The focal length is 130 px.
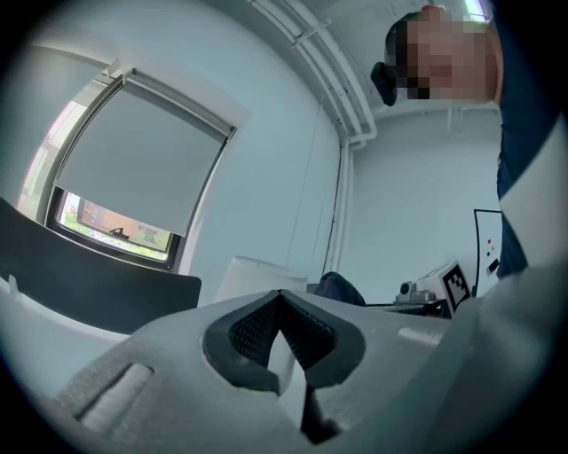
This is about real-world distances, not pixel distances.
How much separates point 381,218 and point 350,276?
2.198ft

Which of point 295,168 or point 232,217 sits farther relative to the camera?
point 295,168

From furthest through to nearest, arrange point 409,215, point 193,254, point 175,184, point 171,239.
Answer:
point 409,215 > point 171,239 > point 175,184 > point 193,254

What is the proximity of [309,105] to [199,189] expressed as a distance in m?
1.181

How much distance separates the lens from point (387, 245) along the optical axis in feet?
3.592

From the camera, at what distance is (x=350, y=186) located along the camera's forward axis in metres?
1.420

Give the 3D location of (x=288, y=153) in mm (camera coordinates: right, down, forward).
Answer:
(29, -447, 777)

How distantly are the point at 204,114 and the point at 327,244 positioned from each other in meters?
1.312

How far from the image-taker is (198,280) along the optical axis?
36.7 centimetres

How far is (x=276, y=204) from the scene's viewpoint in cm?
72.0

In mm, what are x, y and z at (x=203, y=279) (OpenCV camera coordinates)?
(-303, 206, 440)

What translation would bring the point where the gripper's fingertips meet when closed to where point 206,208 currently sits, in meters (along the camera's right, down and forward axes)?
(-0.301, -0.116, 0.351)

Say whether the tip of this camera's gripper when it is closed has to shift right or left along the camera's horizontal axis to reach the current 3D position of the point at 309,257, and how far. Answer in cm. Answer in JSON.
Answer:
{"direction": "right", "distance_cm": 18.0}

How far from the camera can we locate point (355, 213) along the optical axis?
138.2 centimetres

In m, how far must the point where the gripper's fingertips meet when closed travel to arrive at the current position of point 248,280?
0.060

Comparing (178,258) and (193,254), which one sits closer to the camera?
(193,254)

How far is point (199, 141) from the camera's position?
0.555 meters

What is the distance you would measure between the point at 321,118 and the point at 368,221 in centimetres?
117.3

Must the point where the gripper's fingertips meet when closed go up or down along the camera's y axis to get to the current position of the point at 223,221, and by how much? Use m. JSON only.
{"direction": "up", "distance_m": 0.070}

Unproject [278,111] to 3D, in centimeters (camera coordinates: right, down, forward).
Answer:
(-3.8, -72.0, 69.4)

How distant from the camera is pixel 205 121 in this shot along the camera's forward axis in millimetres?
546

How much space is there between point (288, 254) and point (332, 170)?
3.187 ft

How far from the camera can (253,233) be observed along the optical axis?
0.615 meters

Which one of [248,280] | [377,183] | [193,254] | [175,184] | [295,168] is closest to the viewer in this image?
[248,280]

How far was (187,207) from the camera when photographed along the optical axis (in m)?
0.546

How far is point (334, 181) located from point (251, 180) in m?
0.979

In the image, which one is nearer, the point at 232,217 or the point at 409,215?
the point at 232,217
